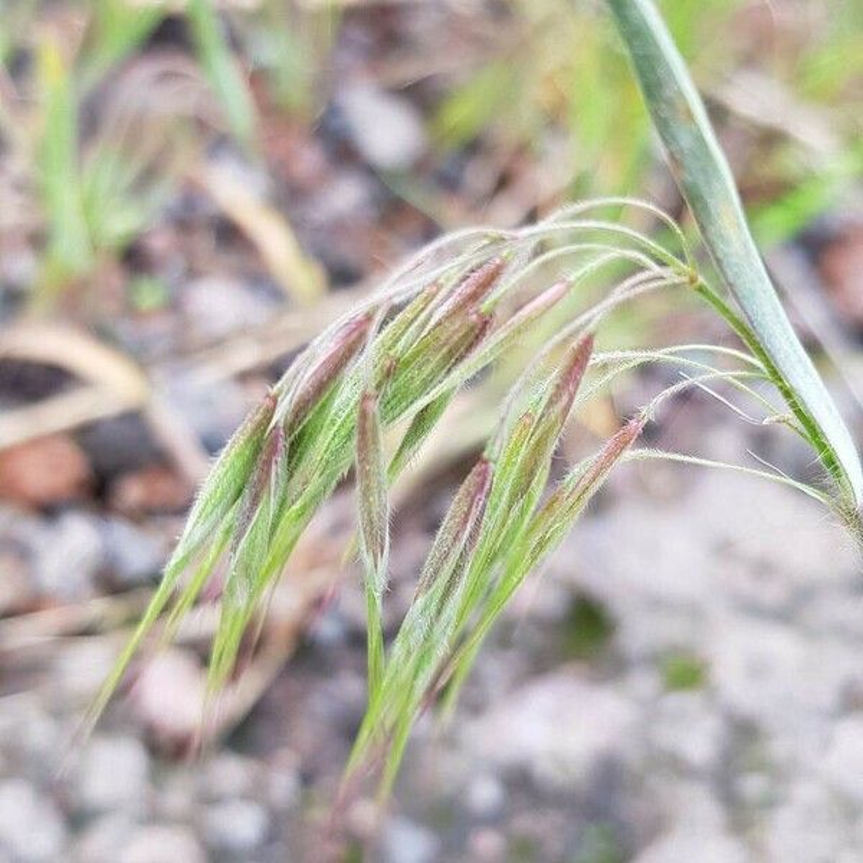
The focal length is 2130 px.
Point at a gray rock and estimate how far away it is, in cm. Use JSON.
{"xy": [558, 729], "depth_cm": 29.9}
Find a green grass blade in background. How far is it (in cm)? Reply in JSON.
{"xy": [59, 170], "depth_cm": 33.5}
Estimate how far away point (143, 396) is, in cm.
33.9
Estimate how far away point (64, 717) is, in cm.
30.2
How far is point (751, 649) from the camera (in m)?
0.310
